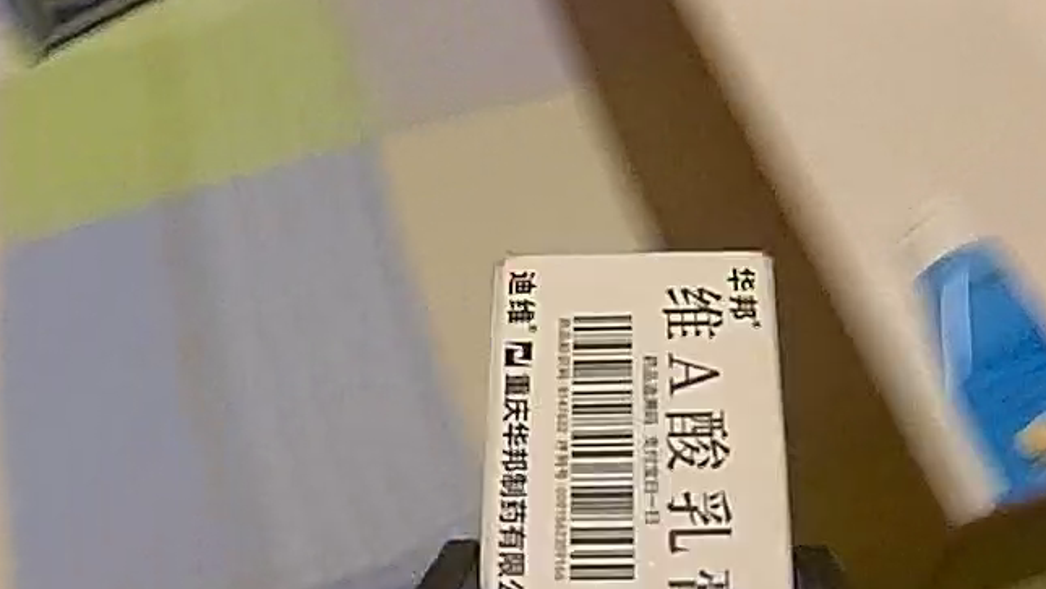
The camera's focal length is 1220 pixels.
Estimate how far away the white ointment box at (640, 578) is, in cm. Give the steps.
Real size ≈ 3.7 cm
Opposite edges: (482, 583), (791, 575)
Apparent size = √((791 − 482)² + (583 − 575)²) = 309 px
Distance = focal length × real size ÷ apparent size = 1220 × 3.7 ÷ 309 = 14.6 cm
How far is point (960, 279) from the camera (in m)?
0.377
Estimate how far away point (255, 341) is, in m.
0.376
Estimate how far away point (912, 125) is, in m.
0.457
